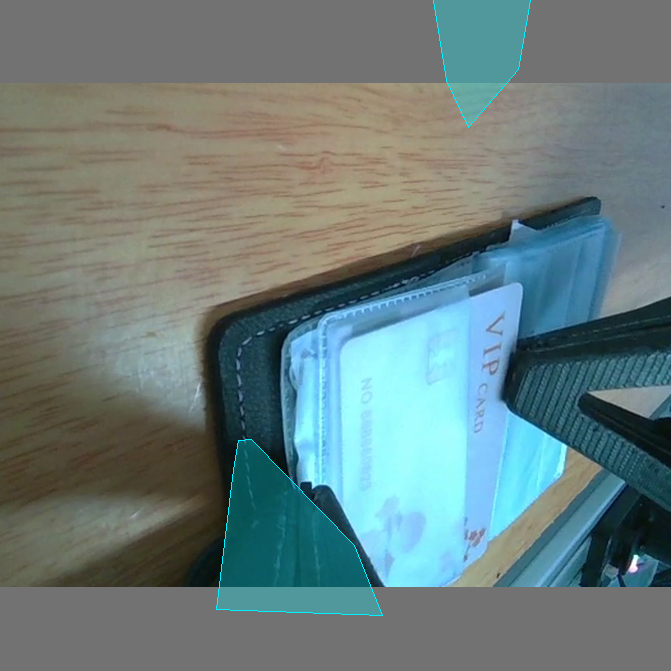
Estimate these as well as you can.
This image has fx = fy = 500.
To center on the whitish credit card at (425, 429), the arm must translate right.
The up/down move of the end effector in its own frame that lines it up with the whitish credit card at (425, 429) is 0.003 m up.
